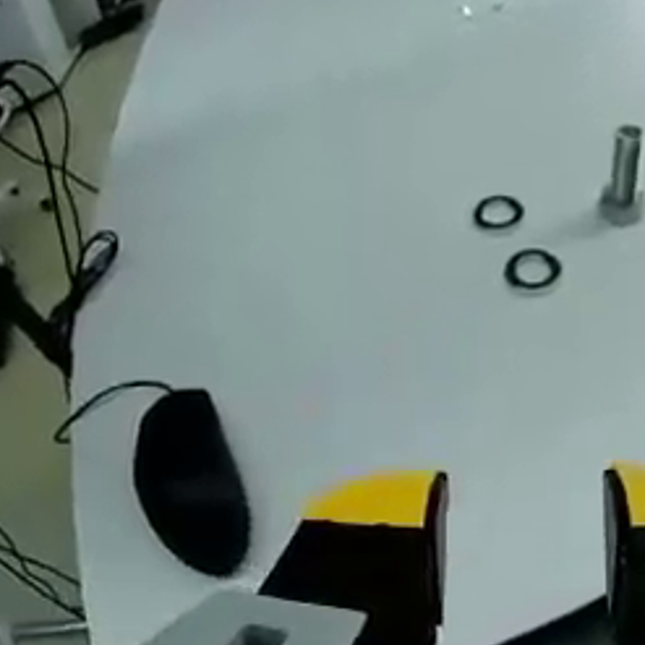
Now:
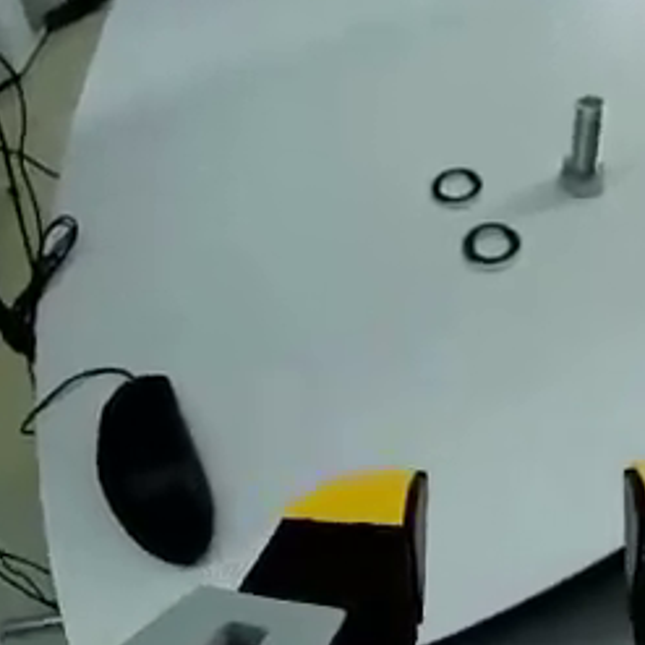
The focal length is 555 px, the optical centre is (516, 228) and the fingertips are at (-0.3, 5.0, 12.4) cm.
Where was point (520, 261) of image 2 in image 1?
[560, 287]
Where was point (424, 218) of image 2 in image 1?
[463, 243]
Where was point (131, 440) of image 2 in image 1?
[169, 451]
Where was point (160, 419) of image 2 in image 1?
[199, 431]
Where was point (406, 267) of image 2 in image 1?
[443, 292]
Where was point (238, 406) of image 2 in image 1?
[277, 421]
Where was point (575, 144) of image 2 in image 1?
[614, 173]
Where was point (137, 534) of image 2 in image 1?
[172, 544]
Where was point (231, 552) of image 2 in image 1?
[264, 561]
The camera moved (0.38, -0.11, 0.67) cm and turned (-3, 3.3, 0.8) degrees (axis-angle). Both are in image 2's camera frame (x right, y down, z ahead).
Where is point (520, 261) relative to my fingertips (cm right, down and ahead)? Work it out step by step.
In image 1: (560, 287)
Lens distortion: small
Without the rotation = (560, 287) rotated by (3, -3.3, -0.8) degrees = (528, 257)
Parallax in x = 528 - 520 = 8 px, too small to triangulate
Depth ≈ 34.0 cm
Right of the camera = (x - centre x) × depth / focal length = (520 - 516) × 34.0 / 555 = 0.2 cm
Down from the camera = (y - centre y) × depth / focal length = (261 - 228) × 34.0 / 555 = 2.0 cm
Offset = (right, down, depth) - fingertips = (0.2, 2.0, 34.0) - (-0.3, 5.0, 12.4) = (0.5, -3.0, 21.6) cm
Between the fingers? no
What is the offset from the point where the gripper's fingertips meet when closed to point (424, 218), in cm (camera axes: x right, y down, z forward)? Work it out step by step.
In image 1: (463, 243)
Lens distortion: small
Without the rotation = (463, 243) rotated by (3, -3.3, -0.8) degrees = (431, 215)
Parallax in x = 431 - 424 = 7 px, too small to triangulate
Depth ≈ 36.4 cm
Right of the camera = (x - centre x) × depth / focal length = (424 - 516) × 36.4 / 555 = -6.0 cm
Down from the camera = (y - centre y) × depth / focal length = (218 - 228) × 36.4 / 555 = -0.7 cm
Offset = (right, down, depth) - fingertips = (-6.0, -0.7, 36.4) - (-0.3, 5.0, 12.4) = (-5.7, -5.7, 24.0) cm
Between the fingers? no
